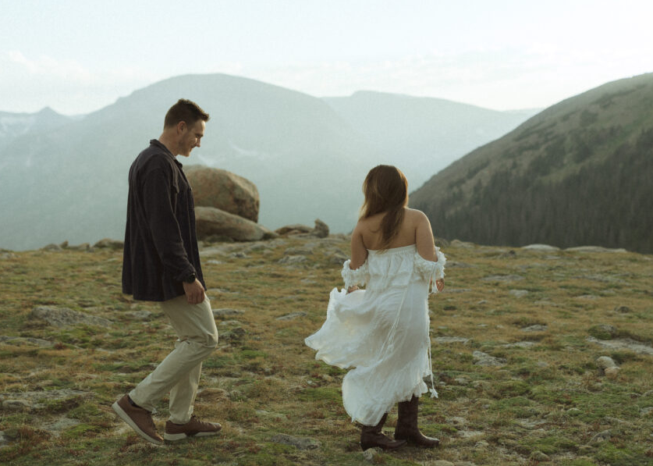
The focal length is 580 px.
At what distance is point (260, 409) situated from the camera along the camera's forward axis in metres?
8.12

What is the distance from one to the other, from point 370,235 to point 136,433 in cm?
351

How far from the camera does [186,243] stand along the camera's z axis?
6245 mm

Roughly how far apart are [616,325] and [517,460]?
28.2 feet

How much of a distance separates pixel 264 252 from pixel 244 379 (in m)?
19.7

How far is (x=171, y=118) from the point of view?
20.1 feet

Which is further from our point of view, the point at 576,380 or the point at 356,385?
the point at 576,380

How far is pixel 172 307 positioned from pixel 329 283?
14.9 metres

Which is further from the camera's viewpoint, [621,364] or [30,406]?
[621,364]

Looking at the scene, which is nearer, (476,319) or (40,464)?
(40,464)

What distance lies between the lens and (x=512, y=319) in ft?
48.2

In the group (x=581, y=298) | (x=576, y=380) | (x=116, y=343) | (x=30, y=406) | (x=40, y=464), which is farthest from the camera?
(x=581, y=298)

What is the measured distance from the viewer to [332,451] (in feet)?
21.2

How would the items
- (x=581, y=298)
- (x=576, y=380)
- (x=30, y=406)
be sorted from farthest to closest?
(x=581, y=298) → (x=576, y=380) → (x=30, y=406)

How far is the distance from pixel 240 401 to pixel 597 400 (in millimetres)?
5235

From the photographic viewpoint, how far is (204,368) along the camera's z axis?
10002 mm

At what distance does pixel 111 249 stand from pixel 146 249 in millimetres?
27885

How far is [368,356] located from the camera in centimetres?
670

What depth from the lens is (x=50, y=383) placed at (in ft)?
28.4

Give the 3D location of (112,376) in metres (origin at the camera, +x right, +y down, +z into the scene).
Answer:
(-3.42, 2.30, 9.33)

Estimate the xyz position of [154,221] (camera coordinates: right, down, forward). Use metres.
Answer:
(-1.70, -0.11, 5.76)

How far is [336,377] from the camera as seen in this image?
10.0m

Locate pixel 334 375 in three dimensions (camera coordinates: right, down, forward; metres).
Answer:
(0.14, 2.48, 10.15)
